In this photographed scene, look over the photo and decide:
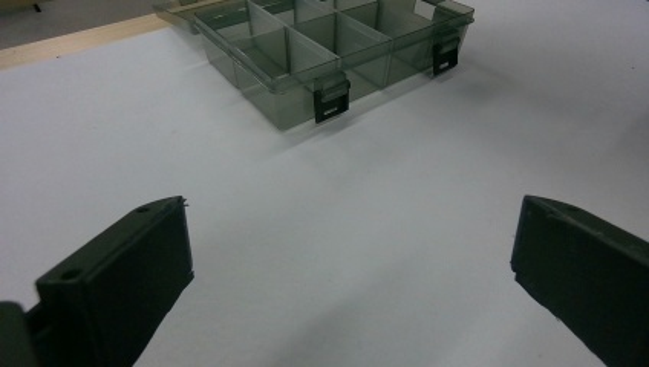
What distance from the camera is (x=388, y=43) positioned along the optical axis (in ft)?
0.761

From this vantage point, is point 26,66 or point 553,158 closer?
point 553,158

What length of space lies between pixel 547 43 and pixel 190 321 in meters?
0.408

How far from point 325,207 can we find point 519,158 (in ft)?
0.460

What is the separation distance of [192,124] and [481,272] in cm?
20.8

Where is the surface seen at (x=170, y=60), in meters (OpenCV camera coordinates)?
(-0.138, -0.112, 0.298)

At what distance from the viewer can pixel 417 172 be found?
0.214 meters

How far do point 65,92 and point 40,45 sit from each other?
6.10 inches

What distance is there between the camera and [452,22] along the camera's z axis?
0.259 m

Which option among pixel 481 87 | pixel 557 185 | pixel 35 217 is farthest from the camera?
pixel 481 87

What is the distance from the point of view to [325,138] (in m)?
0.232

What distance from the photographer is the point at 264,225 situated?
183 millimetres

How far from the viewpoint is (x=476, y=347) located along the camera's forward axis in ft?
0.473

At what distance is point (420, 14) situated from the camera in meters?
0.296

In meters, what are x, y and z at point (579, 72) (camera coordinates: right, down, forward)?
(0.237, -0.103, 0.305)

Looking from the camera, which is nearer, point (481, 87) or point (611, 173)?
point (611, 173)

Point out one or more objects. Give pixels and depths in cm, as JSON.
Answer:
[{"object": "box", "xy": [329, 54], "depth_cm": 22.5}]

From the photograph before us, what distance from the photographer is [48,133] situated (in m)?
0.228
